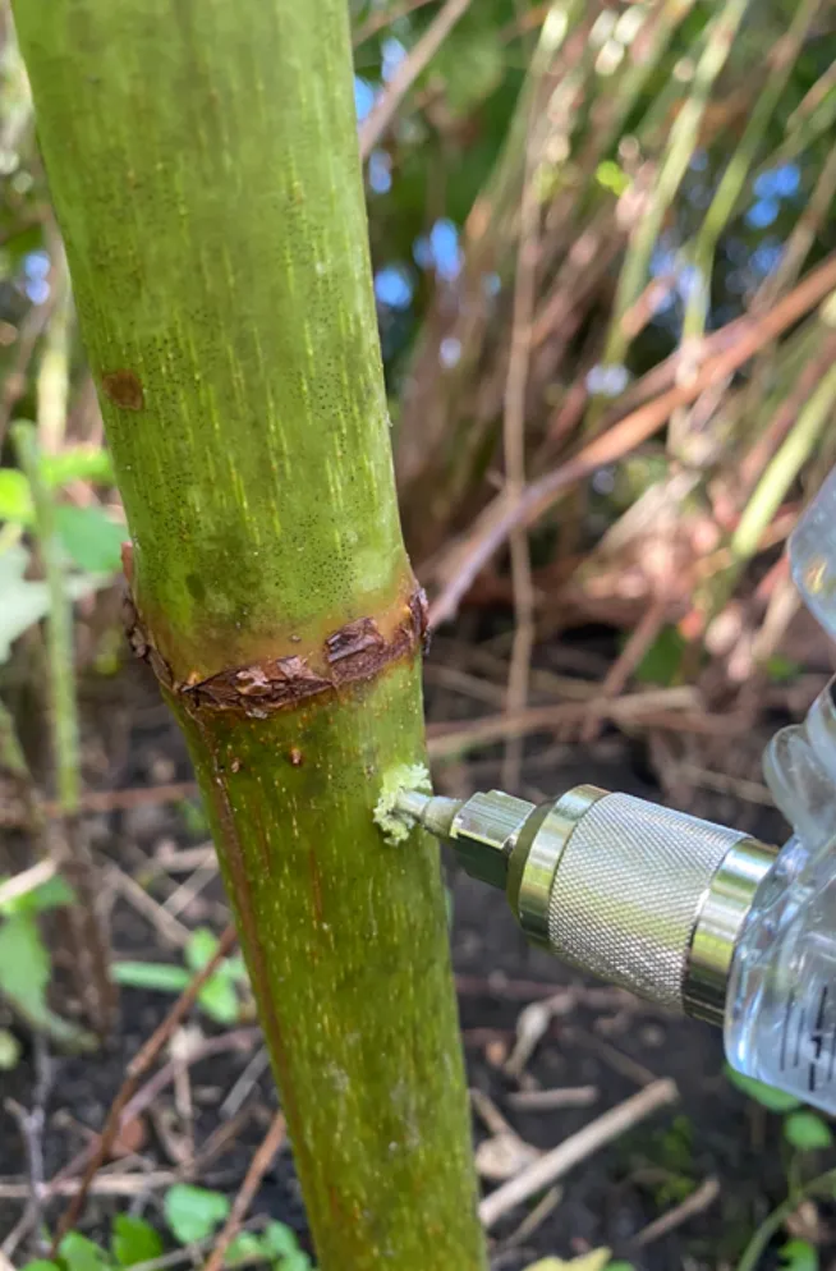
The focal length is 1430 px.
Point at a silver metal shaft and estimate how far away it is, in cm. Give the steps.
Location: (614, 885)
Endpoints: (402, 798), (739, 936)
Span in pixels = √((739 − 402)² + (936 − 798)²) = 364 px
True span ≈ 5.0 cm
Depth = focal length × true span / span in pixels = 1430 × 5.0 / 364 = 19.6 cm
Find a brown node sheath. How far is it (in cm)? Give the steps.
Location: (294, 668)
Endpoints: (161, 683), (422, 642)
Span in pixels = √((422 − 161)² + (683 − 642)²) = 264 px
True span ≈ 3.5 cm
Depth = focal length × true span / span in pixels = 1430 × 3.5 / 264 = 19.0 cm
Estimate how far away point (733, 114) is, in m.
0.49
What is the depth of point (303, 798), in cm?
19.8
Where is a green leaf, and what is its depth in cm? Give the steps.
Location: (151, 976)
Endpoints: (110, 969), (189, 980)
Span in pixels = √((189 − 110)² + (980 − 969)²) = 80 px
True span ≈ 2.1 cm
Depth = focal length × true span / span in pixels = 1430 × 2.1 / 80 = 37.5 cm
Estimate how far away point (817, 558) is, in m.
0.20
